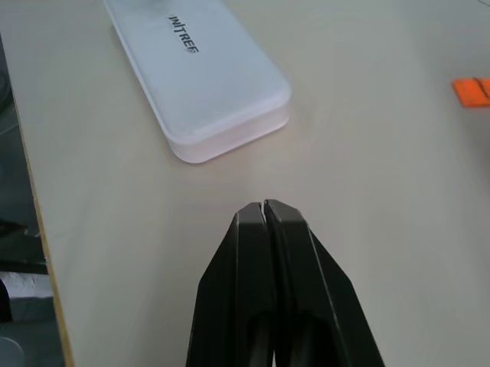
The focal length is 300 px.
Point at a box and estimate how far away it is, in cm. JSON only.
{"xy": [200, 72], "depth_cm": 16.1}
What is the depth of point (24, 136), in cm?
18.5
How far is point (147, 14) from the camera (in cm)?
19.0
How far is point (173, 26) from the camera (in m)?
0.18
